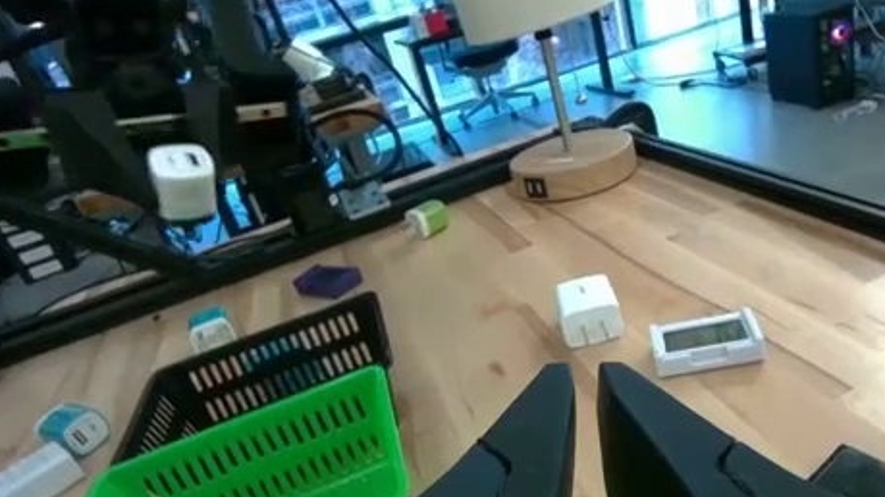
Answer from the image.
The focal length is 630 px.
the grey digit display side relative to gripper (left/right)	Right.
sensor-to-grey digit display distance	36.5 cm.
